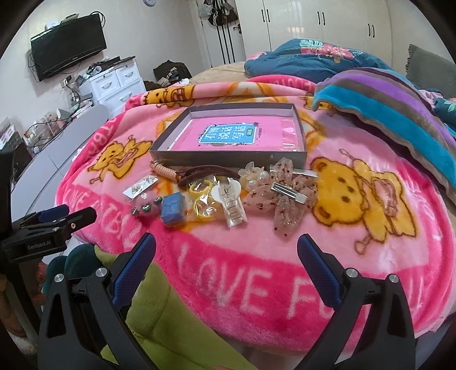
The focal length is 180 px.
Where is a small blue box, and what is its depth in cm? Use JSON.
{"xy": [172, 211], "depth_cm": 23.2}
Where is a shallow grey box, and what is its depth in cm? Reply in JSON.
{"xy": [228, 156], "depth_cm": 29.9}
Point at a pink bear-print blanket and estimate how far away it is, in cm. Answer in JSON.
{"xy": [256, 273], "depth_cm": 18.0}
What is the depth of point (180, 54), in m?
2.218
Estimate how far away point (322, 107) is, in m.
0.447
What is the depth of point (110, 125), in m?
0.481
